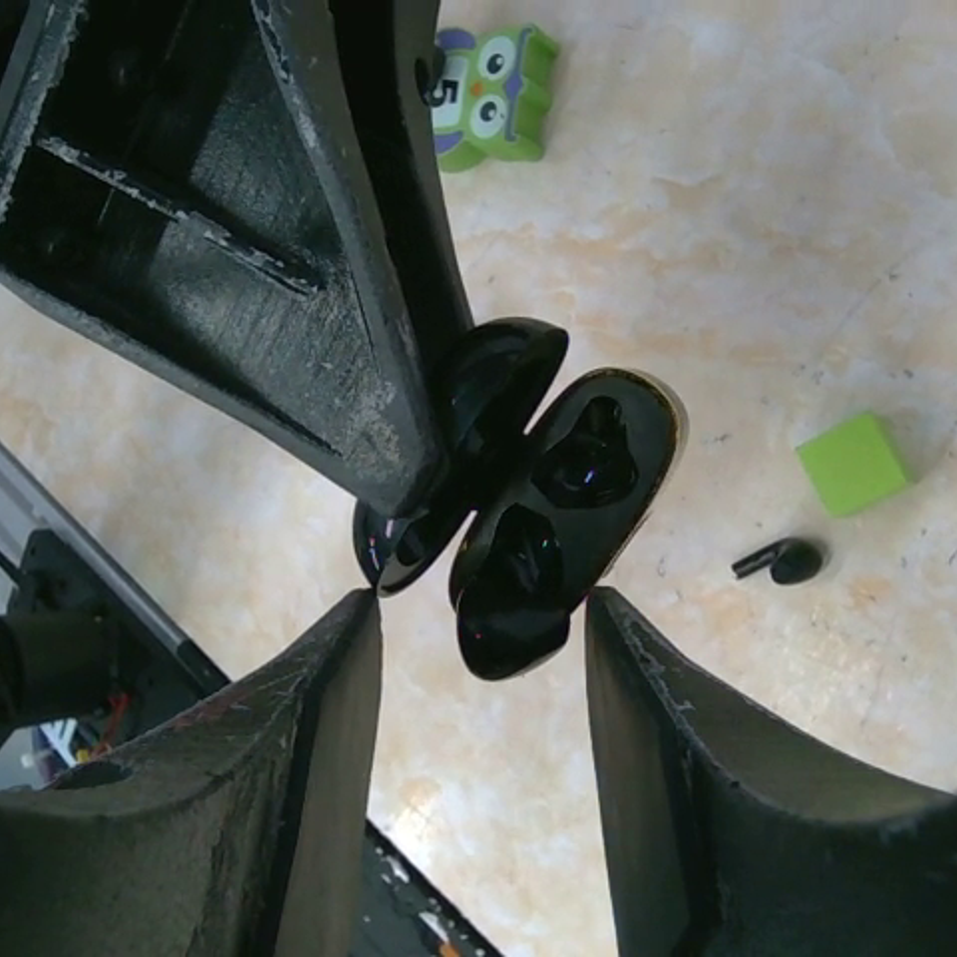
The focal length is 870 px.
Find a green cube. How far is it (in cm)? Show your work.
Position in the image: (854, 463)
Edge pixels: (812, 486), (894, 445)
Size in pixels = sqrt((894 - 812)**2 + (486 - 445)**2) = 92 px
Physical size ~ 2.6 cm
Distance from the camera = focal length * physical size / size in pixels = 870 * 2.6 / 92 = 24.6 cm
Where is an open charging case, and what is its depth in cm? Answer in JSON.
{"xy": [547, 519], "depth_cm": 14.5}
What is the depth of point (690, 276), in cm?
31.8
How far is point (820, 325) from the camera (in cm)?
29.2
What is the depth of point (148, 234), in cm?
13.8
